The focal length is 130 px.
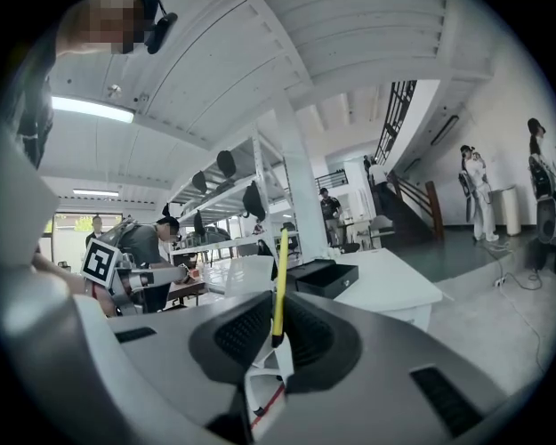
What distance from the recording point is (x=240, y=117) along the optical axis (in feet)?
5.798

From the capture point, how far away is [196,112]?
1.456 m

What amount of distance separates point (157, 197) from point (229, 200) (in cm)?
402.2

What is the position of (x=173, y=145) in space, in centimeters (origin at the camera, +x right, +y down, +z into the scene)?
(-186.7, -138.4, 186.8)

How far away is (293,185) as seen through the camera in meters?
1.284

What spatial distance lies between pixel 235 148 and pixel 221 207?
63.2 cm

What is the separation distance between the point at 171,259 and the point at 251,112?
8.376 ft

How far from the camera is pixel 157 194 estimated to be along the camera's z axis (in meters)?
3.248

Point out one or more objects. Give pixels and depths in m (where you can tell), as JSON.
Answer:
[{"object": "yellow utility knife", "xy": [280, 276]}, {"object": "box", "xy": [324, 278], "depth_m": 0.539}]

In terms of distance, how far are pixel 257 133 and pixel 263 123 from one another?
1082mm

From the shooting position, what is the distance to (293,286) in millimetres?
472

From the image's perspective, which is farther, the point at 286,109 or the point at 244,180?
the point at 286,109

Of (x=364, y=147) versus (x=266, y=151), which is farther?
(x=364, y=147)

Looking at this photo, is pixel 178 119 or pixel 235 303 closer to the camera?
pixel 235 303

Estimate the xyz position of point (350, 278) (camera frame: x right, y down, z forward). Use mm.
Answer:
(268, 207, 439)

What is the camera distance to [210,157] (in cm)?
233.7

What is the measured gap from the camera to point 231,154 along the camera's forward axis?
117.3cm

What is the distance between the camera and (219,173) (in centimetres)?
141.9
